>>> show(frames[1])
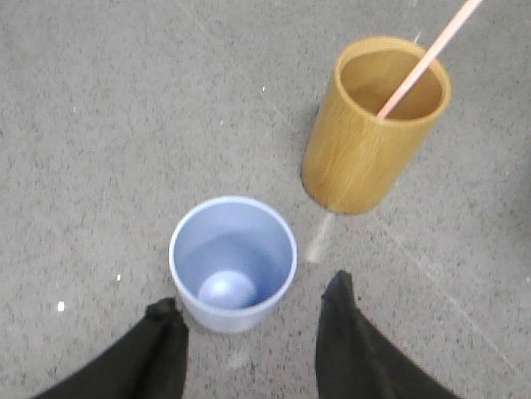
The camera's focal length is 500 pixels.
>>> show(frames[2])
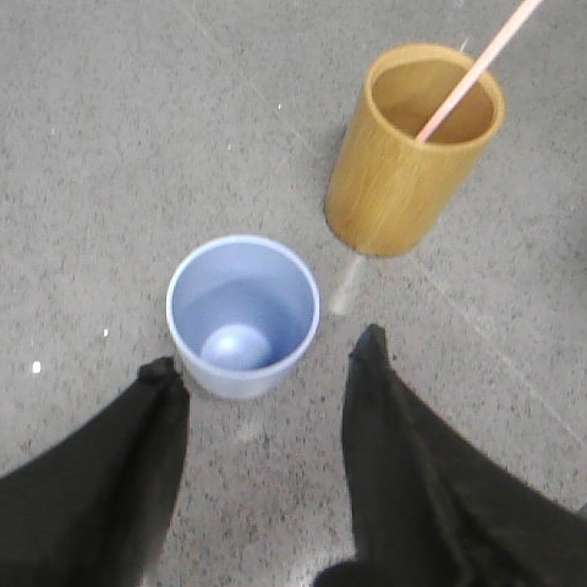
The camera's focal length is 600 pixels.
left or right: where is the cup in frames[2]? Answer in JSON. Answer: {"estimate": "right"}
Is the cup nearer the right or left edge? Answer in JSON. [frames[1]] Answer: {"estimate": "right"}
